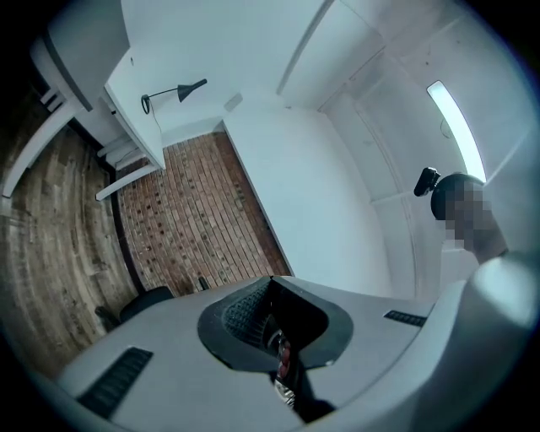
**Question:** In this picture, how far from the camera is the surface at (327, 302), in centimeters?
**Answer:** About 6.1 centimeters

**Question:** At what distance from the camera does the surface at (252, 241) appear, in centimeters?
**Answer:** About 109.7 centimeters

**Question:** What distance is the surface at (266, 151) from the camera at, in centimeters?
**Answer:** About 113.4 centimeters

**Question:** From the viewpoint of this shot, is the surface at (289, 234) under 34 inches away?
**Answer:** No

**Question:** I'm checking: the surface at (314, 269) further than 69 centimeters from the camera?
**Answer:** Yes

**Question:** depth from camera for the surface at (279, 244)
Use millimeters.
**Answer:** About 1041 millimeters

